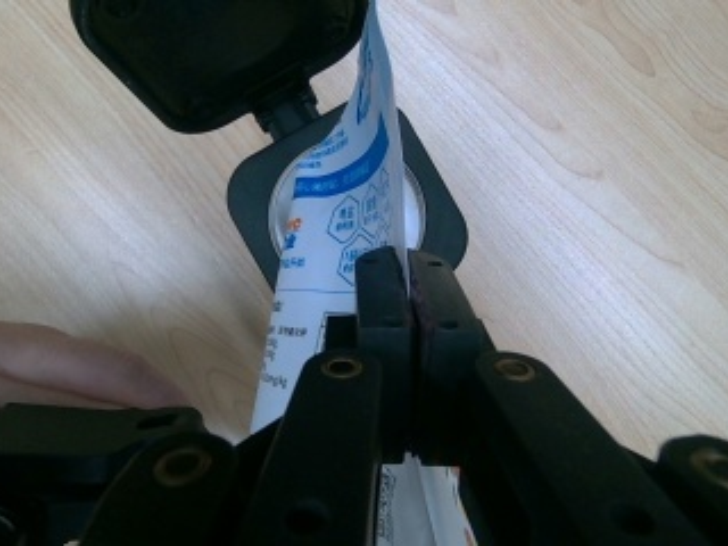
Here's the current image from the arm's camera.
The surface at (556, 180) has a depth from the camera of 26 centimeters.
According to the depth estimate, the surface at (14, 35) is 25 centimeters from the camera.
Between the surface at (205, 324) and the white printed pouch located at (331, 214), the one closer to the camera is the white printed pouch located at (331, 214).
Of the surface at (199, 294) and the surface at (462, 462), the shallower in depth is the surface at (462, 462).
